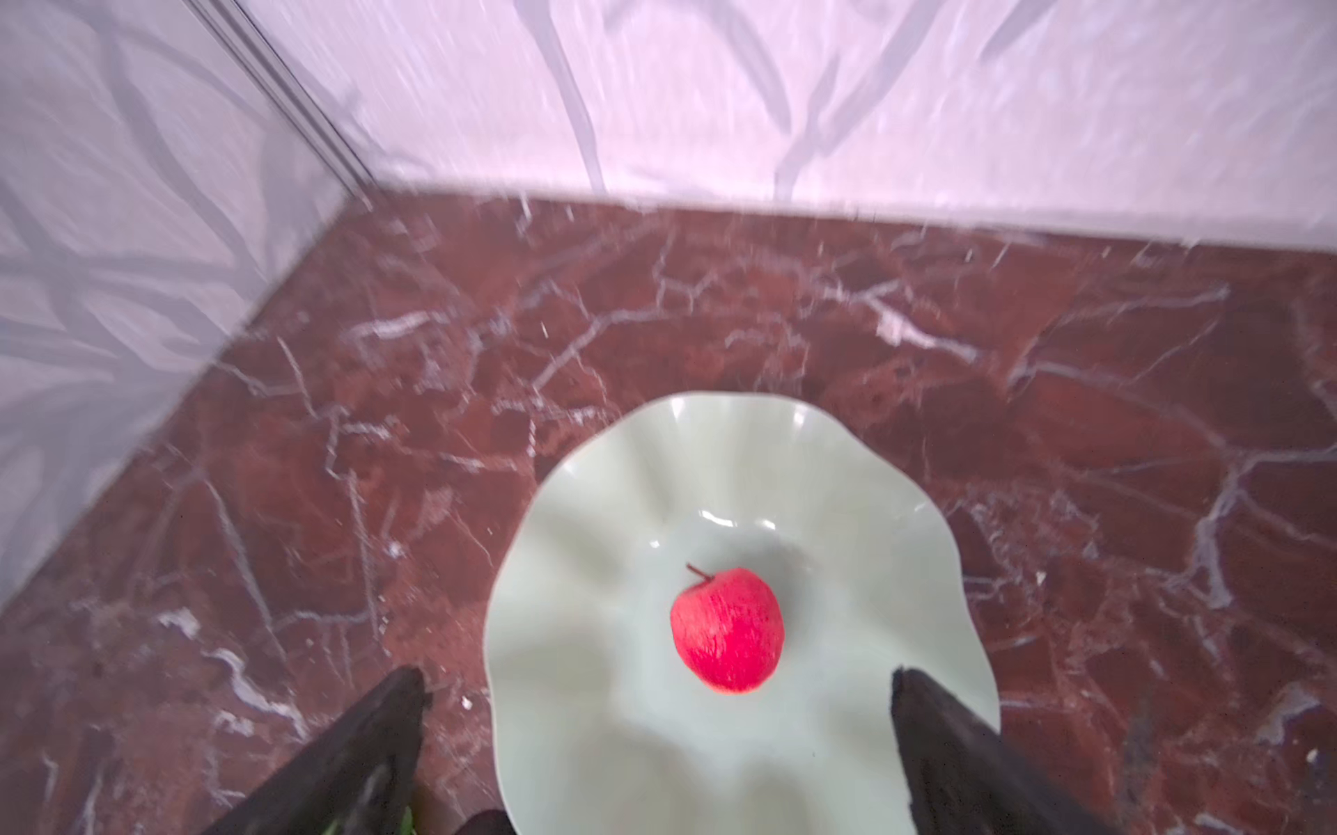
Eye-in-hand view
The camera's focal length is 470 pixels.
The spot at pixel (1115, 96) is 0.062 m above the table.
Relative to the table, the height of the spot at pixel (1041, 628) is 0.000 m.
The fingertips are 0.191 m off the table.
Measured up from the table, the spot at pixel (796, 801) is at 0.020 m.
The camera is 0.294 m above the table.
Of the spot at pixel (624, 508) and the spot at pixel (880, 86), the spot at pixel (880, 86) is higher.
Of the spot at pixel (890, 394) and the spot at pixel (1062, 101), the spot at pixel (1062, 101) is higher.
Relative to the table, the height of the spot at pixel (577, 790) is 0.043 m.
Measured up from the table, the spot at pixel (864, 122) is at 0.047 m.
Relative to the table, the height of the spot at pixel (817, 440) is 0.058 m.
